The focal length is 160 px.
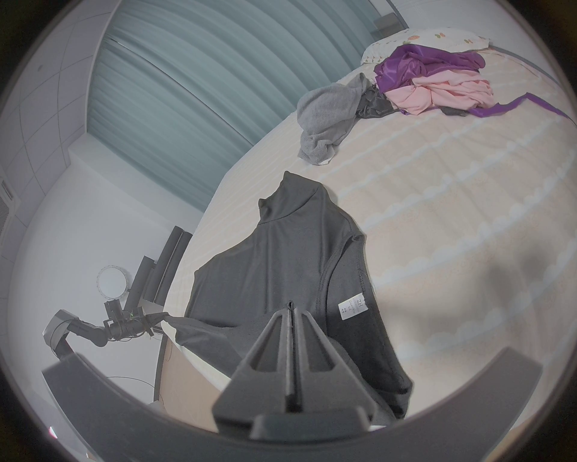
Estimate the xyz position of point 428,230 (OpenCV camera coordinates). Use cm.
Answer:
(15.4, -0.1, 13.4)

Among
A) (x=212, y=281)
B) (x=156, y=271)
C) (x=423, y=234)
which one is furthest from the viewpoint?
(x=156, y=271)

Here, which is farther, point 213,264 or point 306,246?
point 213,264

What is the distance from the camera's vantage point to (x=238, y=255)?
0.38m

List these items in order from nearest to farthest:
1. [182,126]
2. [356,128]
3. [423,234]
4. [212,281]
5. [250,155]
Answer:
1. [423,234]
2. [356,128]
3. [212,281]
4. [250,155]
5. [182,126]

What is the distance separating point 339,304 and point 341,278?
0.106 feet

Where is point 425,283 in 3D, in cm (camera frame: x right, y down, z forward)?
(13.4, 5.0, 11.5)

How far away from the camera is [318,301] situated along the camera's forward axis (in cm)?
18.4

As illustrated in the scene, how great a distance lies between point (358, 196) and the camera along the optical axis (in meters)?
0.23

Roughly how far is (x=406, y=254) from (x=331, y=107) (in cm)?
36.5

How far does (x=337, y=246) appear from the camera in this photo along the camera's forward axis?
20.5 cm

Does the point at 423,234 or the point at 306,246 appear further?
the point at 306,246

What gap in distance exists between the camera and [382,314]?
13.1cm

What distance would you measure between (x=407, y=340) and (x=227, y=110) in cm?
183.8

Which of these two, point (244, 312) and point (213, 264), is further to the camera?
point (213, 264)

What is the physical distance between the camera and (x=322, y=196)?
257 millimetres

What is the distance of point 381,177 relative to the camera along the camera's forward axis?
0.21 m

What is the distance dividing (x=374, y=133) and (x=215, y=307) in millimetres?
544

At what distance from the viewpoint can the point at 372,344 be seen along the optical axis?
11.8 cm

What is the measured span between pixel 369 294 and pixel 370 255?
0.05m

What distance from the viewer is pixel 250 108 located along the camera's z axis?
1.22 m

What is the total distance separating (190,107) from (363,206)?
189.2cm

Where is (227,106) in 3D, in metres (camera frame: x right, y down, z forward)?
(-0.580, -1.196, 1.196)
